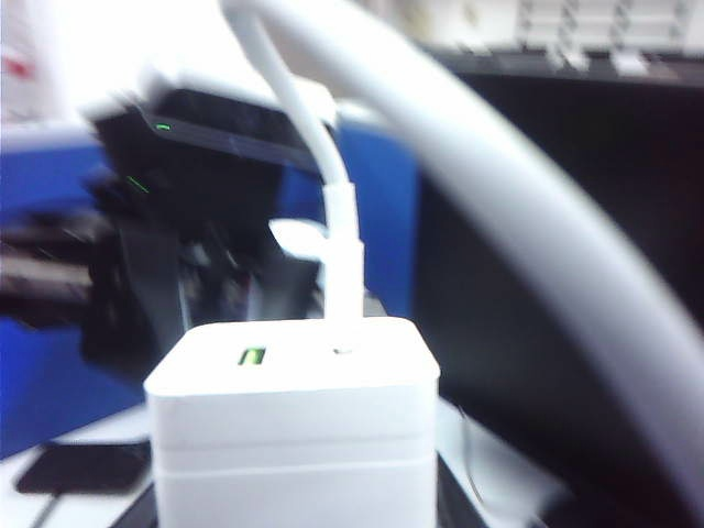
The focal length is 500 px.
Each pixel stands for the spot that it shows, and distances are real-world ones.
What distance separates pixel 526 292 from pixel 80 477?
62.0 centimetres

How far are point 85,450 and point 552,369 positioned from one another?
64.3 centimetres

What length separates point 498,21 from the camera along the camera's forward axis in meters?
1.193

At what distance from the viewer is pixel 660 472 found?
1.315ft

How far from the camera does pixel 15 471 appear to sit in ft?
2.278

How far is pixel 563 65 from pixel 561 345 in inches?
9.09

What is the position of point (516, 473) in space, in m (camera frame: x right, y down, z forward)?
(0.204, 0.273, 0.649)

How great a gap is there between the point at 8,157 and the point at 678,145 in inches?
24.29

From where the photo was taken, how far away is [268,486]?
0.075 meters

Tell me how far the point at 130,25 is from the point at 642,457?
4.080 ft

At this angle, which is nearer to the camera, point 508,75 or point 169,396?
point 169,396

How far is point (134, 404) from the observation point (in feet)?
2.692

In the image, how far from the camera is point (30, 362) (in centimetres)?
69.5

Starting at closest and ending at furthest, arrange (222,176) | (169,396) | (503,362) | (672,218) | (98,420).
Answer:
(169,396)
(222,176)
(672,218)
(503,362)
(98,420)

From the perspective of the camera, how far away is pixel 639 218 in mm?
356

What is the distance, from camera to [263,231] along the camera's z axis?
8.51 inches

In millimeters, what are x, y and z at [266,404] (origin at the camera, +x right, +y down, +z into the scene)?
(-13, 21, 73)

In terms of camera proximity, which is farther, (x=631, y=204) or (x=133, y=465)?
(x=133, y=465)

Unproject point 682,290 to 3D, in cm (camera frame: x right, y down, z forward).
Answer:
(22.4, 2.0, 34.7)

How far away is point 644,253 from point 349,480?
1.159 feet

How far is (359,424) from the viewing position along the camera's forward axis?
0.075 m

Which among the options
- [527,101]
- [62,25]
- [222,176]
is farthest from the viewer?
[62,25]

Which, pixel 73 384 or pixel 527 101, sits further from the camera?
pixel 73 384
